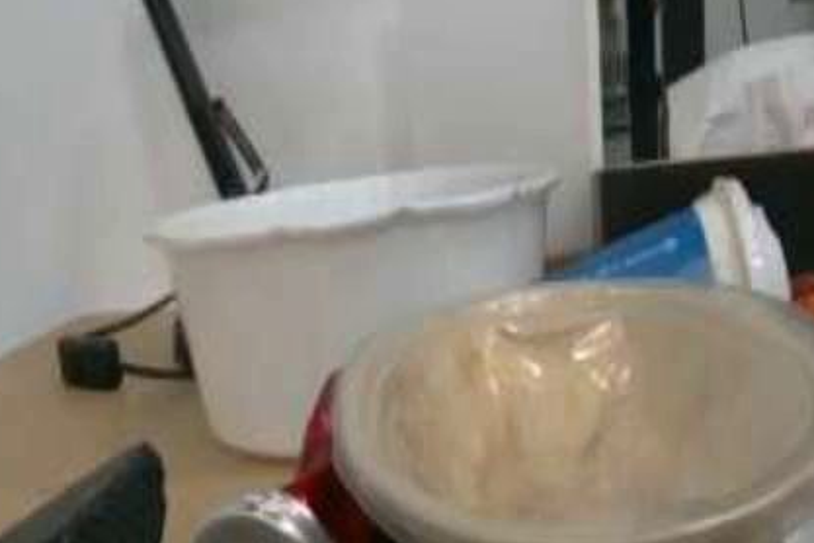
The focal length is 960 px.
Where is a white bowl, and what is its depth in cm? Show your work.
Pixel: (291, 276)
Edge pixels: (191, 350), (546, 229)
Apparent size = √((546 − 191)² + (350 − 229)²) = 375 px
Real size ≈ 18.1 cm
Distance from the camera = focal length × real size ÷ apparent size = 960 × 18.1 ÷ 375 = 46.3 cm
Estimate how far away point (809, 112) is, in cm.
73.0
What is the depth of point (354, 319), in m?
0.433
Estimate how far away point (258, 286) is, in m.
0.433
